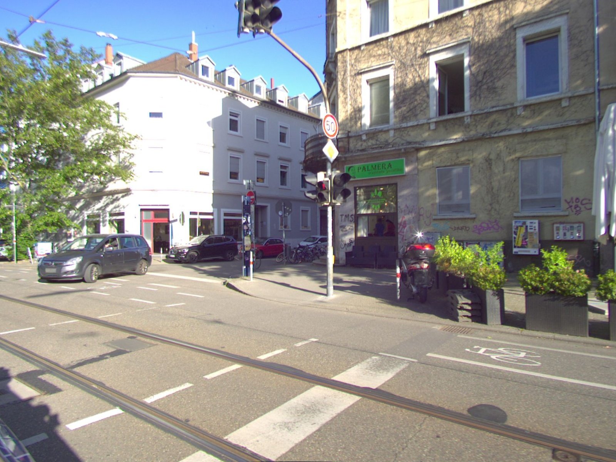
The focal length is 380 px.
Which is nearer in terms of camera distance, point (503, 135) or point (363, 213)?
point (503, 135)

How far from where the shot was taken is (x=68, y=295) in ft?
31.6

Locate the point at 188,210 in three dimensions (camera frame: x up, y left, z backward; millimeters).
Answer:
(1377, 8278, -26267)

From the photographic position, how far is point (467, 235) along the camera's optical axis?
43.0 ft

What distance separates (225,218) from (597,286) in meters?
25.1

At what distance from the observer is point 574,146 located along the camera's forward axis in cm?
1142

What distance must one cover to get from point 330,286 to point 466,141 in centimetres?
732

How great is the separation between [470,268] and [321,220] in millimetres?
29630

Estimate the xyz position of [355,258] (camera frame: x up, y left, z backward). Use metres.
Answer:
(-1.02, -1.79, -14.79)

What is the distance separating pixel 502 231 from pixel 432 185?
2.71 metres

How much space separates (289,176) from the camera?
33679 millimetres

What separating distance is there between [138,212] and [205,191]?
468 centimetres

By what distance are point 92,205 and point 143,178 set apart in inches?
246

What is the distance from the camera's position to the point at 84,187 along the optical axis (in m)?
29.4

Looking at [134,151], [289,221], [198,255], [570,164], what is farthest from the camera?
[289,221]

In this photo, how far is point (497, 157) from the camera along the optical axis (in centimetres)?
1258

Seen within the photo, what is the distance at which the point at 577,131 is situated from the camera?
37.4 ft

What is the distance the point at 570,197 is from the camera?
37.7 ft

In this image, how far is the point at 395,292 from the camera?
9402 millimetres

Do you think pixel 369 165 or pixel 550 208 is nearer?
pixel 550 208

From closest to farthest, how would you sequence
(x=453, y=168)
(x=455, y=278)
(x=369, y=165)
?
(x=455, y=278)
(x=453, y=168)
(x=369, y=165)

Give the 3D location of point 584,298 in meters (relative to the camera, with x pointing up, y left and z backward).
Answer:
(-0.99, -4.17, -5.94)
